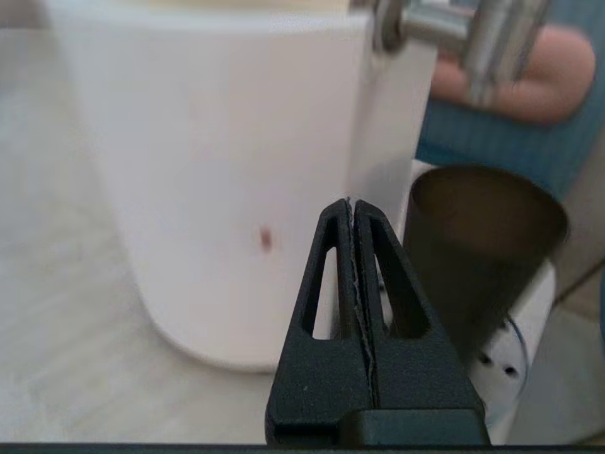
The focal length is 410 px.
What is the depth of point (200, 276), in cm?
24.6
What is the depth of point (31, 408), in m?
0.290
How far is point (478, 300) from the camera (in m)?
0.205
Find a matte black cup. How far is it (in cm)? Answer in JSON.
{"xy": [484, 221], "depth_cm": 23.8}
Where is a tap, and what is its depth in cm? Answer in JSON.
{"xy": [488, 35], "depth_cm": 16.6}
